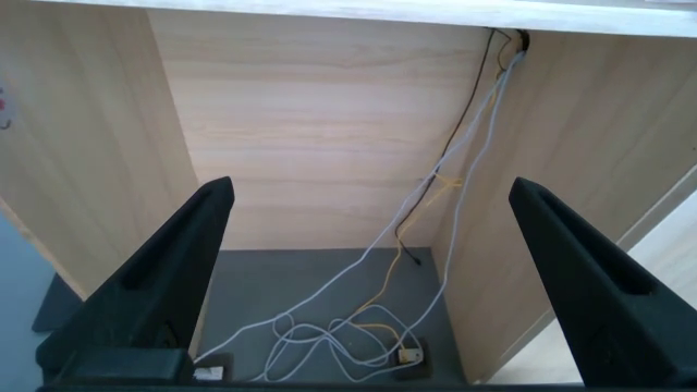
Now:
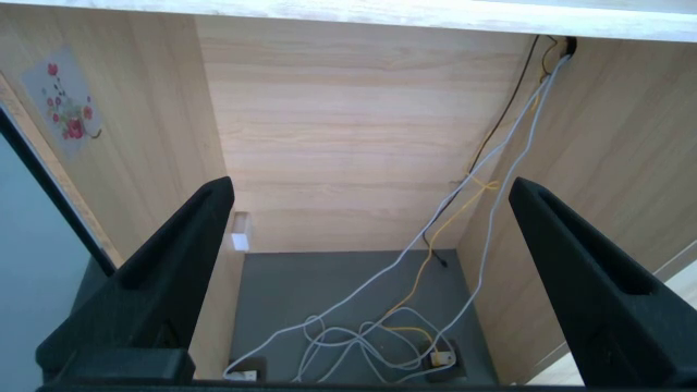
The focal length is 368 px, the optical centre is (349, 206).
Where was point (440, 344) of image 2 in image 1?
[408, 341]
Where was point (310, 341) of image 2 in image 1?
[279, 337]
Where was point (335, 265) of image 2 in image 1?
[308, 262]
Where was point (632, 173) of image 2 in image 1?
[576, 167]
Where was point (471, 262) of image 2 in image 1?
[442, 260]
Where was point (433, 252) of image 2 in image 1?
[406, 249]
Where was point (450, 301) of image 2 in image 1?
[421, 298]
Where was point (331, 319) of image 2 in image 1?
[301, 316]
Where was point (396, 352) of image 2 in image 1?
[364, 349]
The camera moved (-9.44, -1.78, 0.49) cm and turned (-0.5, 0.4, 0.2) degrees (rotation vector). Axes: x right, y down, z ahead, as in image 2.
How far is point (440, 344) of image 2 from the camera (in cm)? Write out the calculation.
Match in image 1: (408, 341)
Lens distortion: small
Corrected for the turn = (408, 341) rotated by (0.5, -0.4, -0.2) degrees = (406, 337)
Shift in x = 406 − 440 = -34 px
Pixels from centre = 406 − 349 = 57 px
Depth = (focal length × move right − pixels from centre × move ahead) / shift = (368 × (-9.44) − 57 × 0.49) / (-34) = (-3473.92 − 27.93) / (-34) = -3501.85 / (-34) = 103.0 cm
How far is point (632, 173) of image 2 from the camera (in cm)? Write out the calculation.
Match in image 1: (576, 167)
Lens distortion: small
Corrected for the turn = (576, 167) rotated by (0.5, -0.4, -0.2) degrees = (573, 163)
Shift in x = 573 − 632 = -59 px
Pixels from centre = 573 − 349 = 224 px
Depth = (focal length × move right − pixels from centre × move ahead) / shift = (368 × (-9.44) − 224 × 0.49) / (-59) = (-3473.92 − 109.76) / (-59) = -3583.68 / (-59) = 60.7 cm
